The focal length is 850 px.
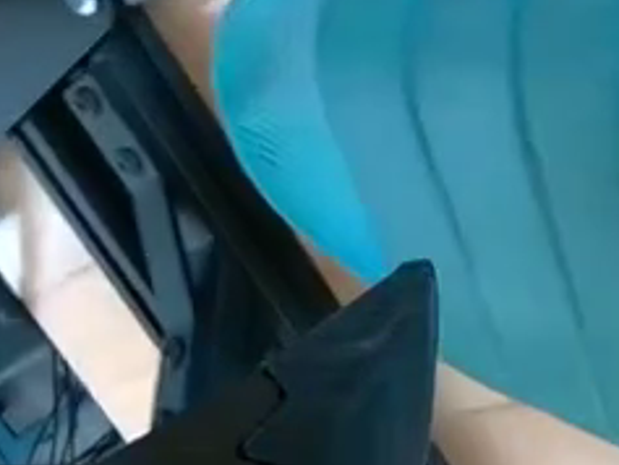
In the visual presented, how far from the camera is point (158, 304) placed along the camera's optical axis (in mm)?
291

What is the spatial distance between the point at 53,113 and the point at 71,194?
0.03 m

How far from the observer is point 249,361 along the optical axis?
27.8 cm

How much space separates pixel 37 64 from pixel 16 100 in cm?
2.1

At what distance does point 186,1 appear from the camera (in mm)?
241

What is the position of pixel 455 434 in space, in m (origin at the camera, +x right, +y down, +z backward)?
(0.046, 0.062, -0.264)

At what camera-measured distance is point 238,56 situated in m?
0.21

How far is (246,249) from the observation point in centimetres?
26.7

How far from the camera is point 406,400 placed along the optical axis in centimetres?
9.8

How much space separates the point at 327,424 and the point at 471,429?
0.20m

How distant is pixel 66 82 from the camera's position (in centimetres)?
26.0

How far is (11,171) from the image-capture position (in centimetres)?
34.2

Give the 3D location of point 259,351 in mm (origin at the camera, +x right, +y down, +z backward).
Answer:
(-14, 36, -277)

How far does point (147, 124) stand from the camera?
0.26 m

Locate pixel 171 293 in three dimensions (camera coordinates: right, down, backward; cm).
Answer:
(-4.1, 1.8, -28.3)
